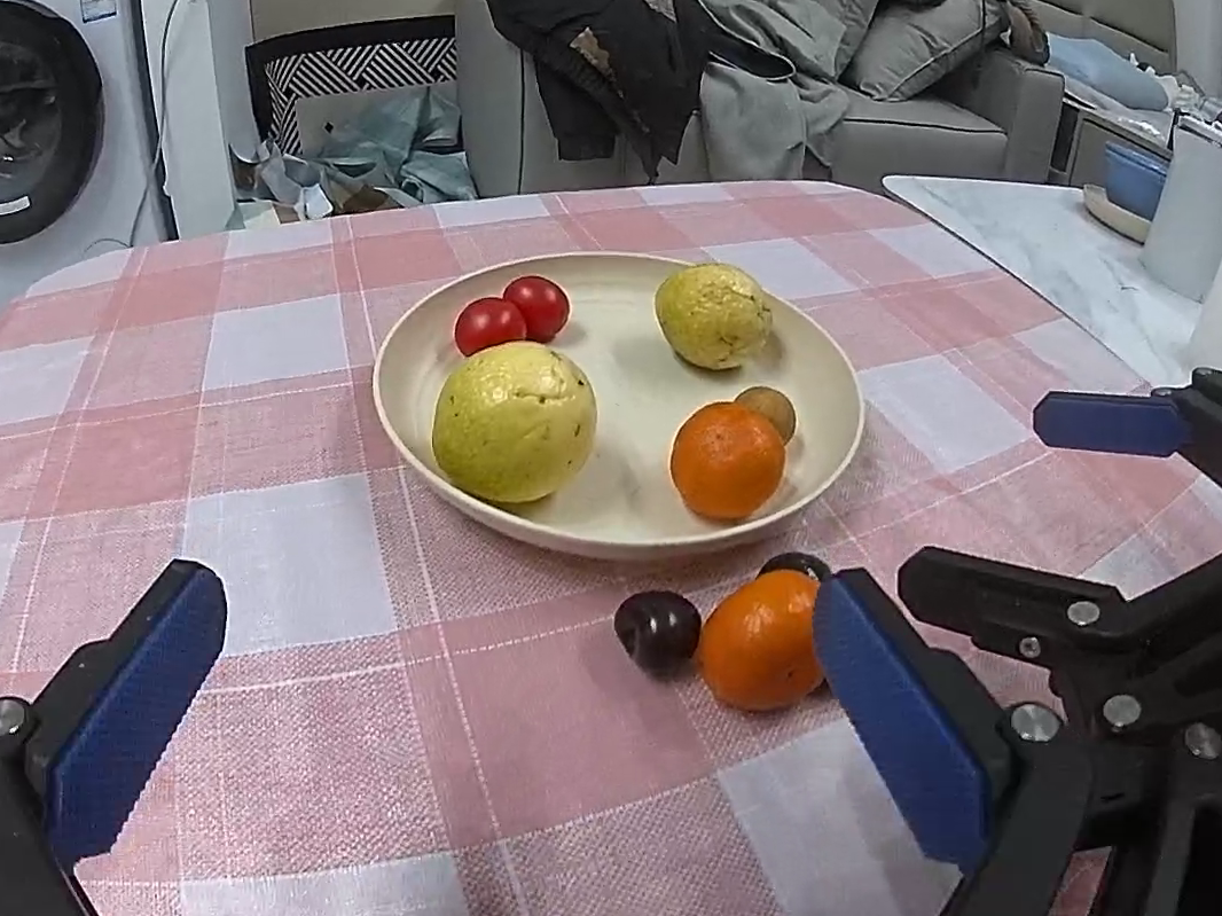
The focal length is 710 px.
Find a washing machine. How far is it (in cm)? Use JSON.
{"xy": [5, 30], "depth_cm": 95.4}
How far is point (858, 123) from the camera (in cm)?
135.2
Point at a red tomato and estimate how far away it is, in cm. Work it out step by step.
Location: (488, 320)
Endpoints: (454, 334), (520, 313)
Span in pixels = sqrt((520 - 454)**2 + (334 - 313)**2) = 69 px
Physical span ~ 3.5 cm
Distance = focal length * physical span / span in pixels = 710 * 3.5 / 69 = 36.0 cm
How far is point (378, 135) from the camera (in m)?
1.860
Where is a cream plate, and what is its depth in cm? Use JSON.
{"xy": [623, 511], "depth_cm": 27.6}
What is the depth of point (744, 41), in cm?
134.0
